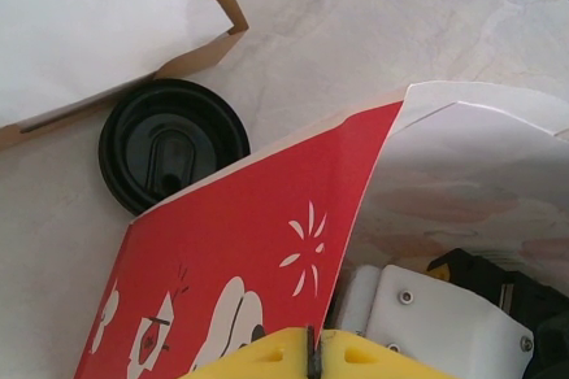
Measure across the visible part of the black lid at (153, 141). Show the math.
Real span ≈ 9.0 cm
Edge pixels: (102, 170), (226, 102)
Apparent span = sqrt((226 - 102)^2 + (170 - 102)^2) = 141 px
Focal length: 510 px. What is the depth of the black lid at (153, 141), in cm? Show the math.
Distance from the camera = focal length * real span / apparent span = 510 * 9.0 / 141 = 32.6 cm
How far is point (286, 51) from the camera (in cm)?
40.0
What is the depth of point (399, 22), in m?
0.468
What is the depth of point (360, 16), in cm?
44.5
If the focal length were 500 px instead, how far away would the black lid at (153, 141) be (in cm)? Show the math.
Distance from the camera = focal length * real span / apparent span = 500 * 9.0 / 141 = 31.9 cm
